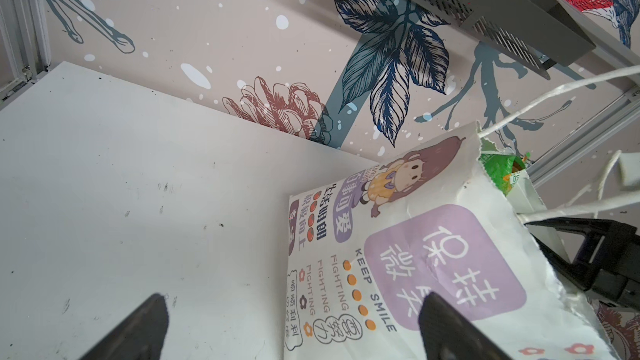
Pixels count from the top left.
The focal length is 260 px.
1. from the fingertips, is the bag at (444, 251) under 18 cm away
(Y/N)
Y.
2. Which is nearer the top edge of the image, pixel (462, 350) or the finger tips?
The finger tips.
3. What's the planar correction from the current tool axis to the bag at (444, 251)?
Right: 9.4 cm, down: 3.2 cm.
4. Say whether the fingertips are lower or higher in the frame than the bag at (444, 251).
Lower.
